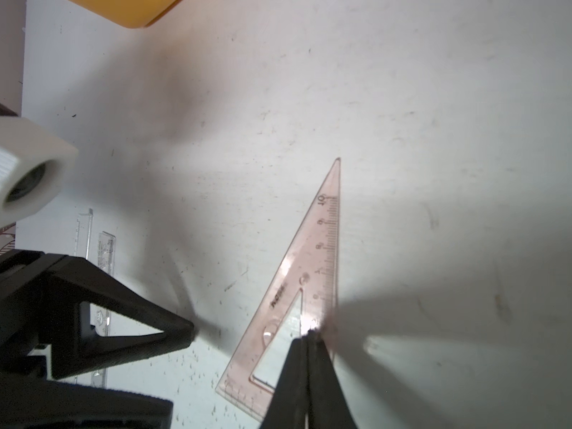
1. After going 10 in forward, am I still short of the box @ 128,14?
Nope
2. Quick one: lateral offset from the jaws to the box @ 128,14? Roughly is fine. Tell me briefly.
About 5 in left.
3. Robot, how far up or down in your own frame do you need to shift to line up with the box @ 128,14? Roughly is fine. Tell me briefly.
Looks like 5 in up.
